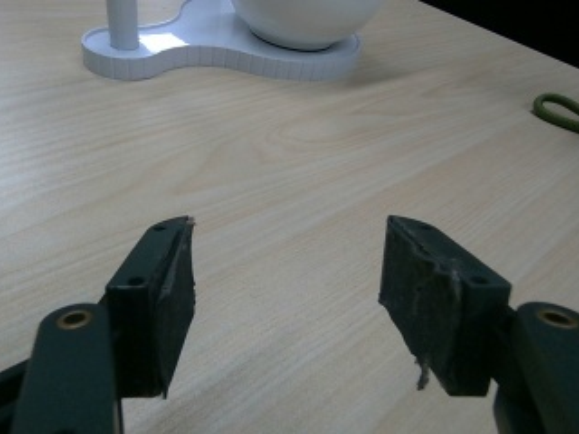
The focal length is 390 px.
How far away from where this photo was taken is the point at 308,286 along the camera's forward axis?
16.9cm

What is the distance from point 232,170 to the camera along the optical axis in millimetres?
214

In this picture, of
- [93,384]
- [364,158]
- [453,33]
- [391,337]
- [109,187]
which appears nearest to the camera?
[93,384]

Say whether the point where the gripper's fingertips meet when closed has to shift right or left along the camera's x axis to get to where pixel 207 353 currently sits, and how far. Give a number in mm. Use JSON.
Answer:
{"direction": "left", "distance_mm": 29}

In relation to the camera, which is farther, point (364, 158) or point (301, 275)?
point (364, 158)

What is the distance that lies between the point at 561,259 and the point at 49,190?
0.264 m

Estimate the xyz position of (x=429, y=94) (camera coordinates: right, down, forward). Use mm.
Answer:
(119, -104, 344)

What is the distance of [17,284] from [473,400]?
0.572 feet

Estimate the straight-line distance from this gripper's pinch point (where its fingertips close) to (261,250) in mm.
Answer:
66

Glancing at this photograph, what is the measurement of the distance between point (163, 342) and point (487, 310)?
59 millimetres

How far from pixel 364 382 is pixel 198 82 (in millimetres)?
226

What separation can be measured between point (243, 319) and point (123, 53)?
0.207m

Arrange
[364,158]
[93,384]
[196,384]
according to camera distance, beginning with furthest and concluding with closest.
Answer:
[364,158]
[196,384]
[93,384]

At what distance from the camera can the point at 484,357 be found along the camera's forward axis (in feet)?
0.245

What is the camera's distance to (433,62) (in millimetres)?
405

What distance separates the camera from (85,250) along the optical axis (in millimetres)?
156

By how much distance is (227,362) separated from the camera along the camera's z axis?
0.137m

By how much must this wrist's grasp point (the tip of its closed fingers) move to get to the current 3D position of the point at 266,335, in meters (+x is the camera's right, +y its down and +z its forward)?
(-0.009, 0.037, 0.035)

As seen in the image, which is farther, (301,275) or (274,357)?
(301,275)

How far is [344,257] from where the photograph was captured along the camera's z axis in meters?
0.186

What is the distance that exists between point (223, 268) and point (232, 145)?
9.2 cm

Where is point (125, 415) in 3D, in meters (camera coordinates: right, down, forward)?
(-0.051, 0.062, 0.117)

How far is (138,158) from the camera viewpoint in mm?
204

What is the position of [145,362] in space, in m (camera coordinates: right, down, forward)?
(-0.026, 0.026, 0.069)

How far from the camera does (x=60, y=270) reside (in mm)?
147

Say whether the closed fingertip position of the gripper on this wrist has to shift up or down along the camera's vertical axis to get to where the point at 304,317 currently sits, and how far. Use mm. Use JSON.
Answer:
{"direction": "down", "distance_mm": 33}

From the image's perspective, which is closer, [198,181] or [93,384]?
[93,384]
